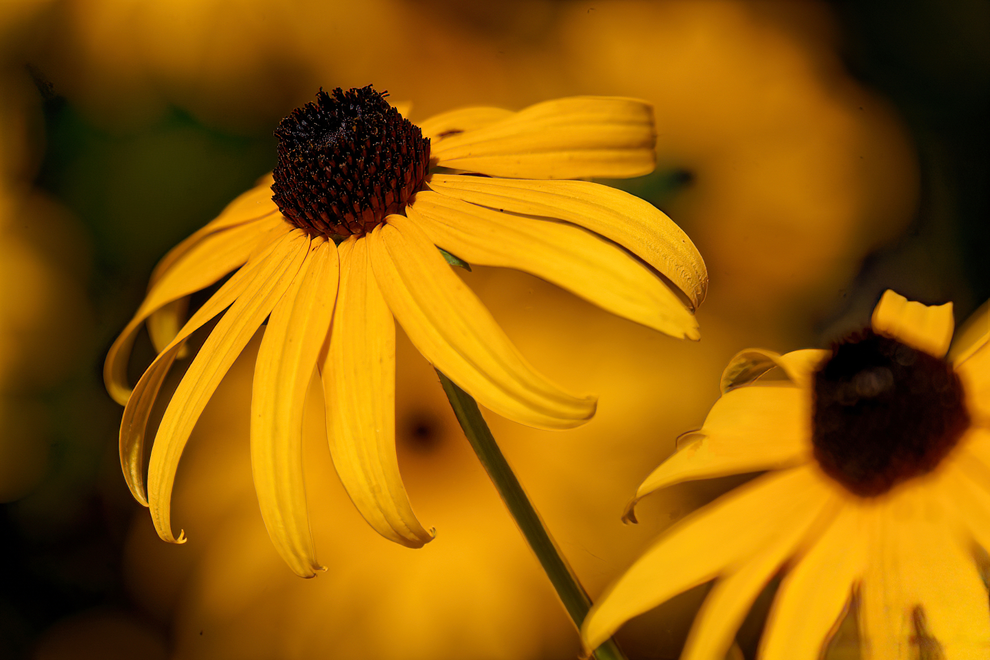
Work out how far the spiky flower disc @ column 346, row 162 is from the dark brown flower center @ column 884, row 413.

7 cm

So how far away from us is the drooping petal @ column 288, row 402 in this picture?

10 cm

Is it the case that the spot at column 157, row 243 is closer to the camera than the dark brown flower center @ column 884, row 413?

no

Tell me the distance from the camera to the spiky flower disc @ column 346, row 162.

12 cm

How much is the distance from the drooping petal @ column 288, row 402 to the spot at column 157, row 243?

7 cm

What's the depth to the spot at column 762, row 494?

10 cm

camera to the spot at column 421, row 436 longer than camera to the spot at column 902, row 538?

yes

